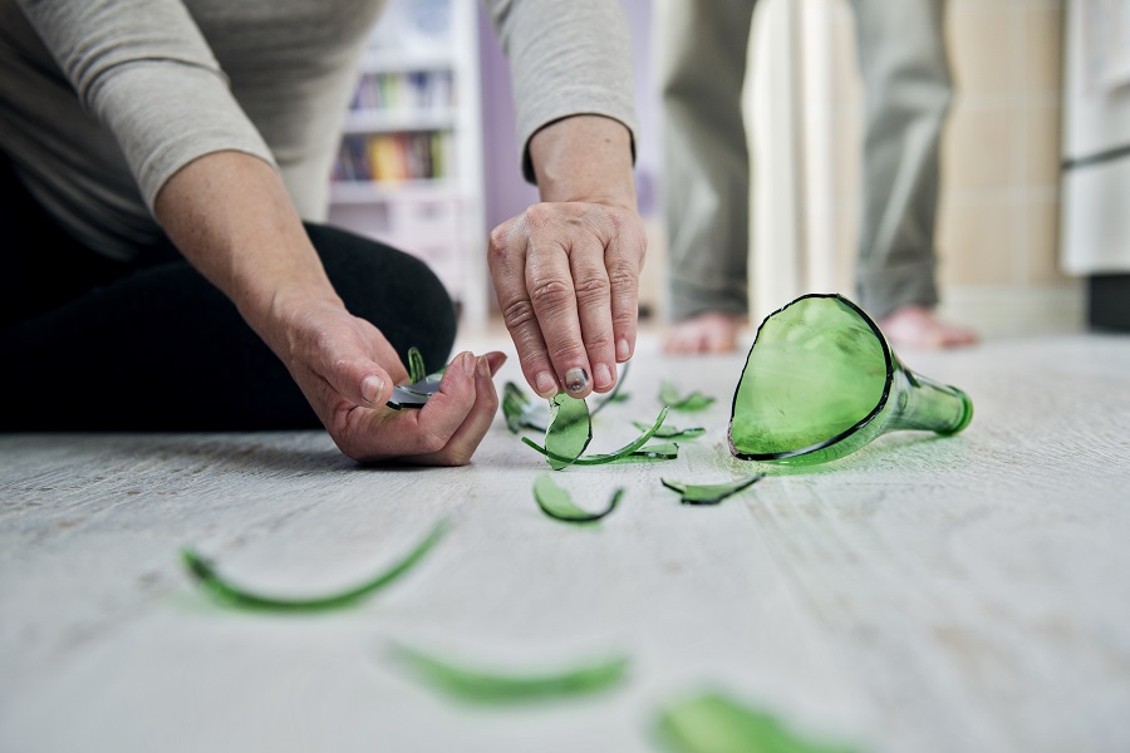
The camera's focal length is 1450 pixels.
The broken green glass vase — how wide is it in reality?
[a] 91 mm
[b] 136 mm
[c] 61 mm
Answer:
a
